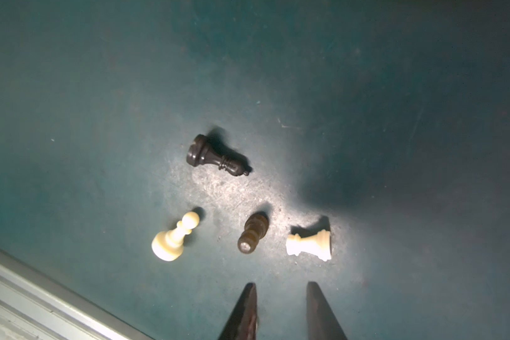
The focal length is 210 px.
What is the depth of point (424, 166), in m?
0.125
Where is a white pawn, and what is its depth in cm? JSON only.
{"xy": [167, 243], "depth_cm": 14.8}
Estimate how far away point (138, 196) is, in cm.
16.4
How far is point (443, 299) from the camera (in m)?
0.140
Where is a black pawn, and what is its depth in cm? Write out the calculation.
Position in the image: (257, 223)
Opposite edges: (244, 253), (261, 214)
Apparent size = √((261 − 244)² + (253 − 214)²) = 43 px
Actual size ≈ 2.8 cm
Depth = focal length × actual size ÷ apparent size = 210 × 2.8 ÷ 43 = 13.7 cm
